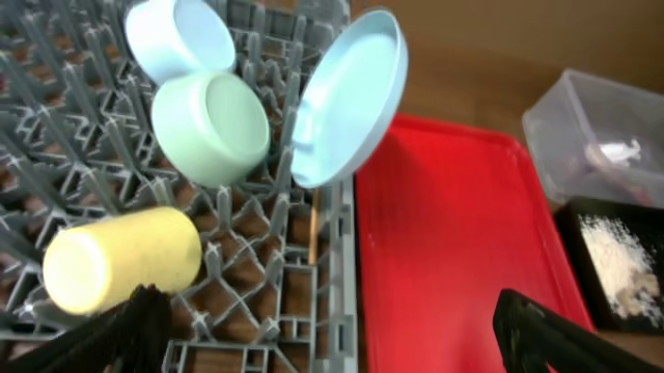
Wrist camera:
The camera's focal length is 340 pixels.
What is the Euclidean distance from the gripper fingertips to the plate at (348, 98)? Roughly 12.1 in
How far off are the gripper fingertips from the cup at (122, 258)? Roughly 7.4 in
Determine if the thin chopstick at (312, 233) is positioned left of the end effector. (Y/N) Y
